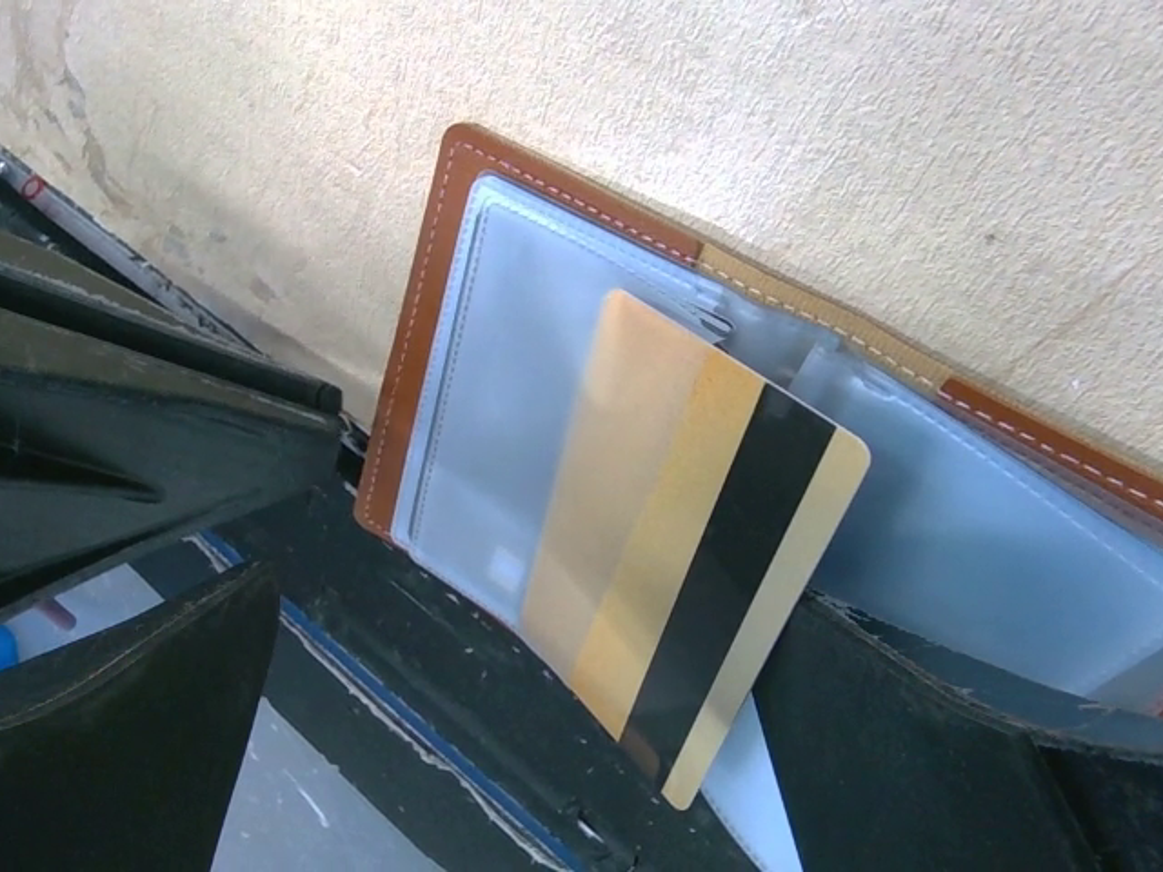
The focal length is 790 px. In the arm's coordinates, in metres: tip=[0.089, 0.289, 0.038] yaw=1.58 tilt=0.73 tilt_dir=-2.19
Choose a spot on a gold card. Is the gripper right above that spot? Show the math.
Gold card: at (709, 473)
Where the gripper would land: (552, 548)
Error right in the picture ≈ 0.032 m
Error up in the picture ≈ 0.028 m
Picture right, in the arm's axes = (cos(yaw), sin(yaw)) = (cos(1.58), sin(1.58)) = (-0.009, 1.000)
Picture up, in the arm's axes = (-sin(yaw), cos(yaw)) = (-1.000, -0.009)
Move = error right · picture right + error up · picture up = 0.032 · (-0.009, 1.000) + 0.028 · (-1.000, -0.009) = (-0.028, 0.032) m
New position = tip + move = (0.089, 0.289) + (-0.028, 0.032) = (0.061, 0.321) m
Length of the move = √((-0.028)² + 0.032²) = 0.043 m
Lined up (within 0.02 m)? 0.043 ≥ 0.02, so no
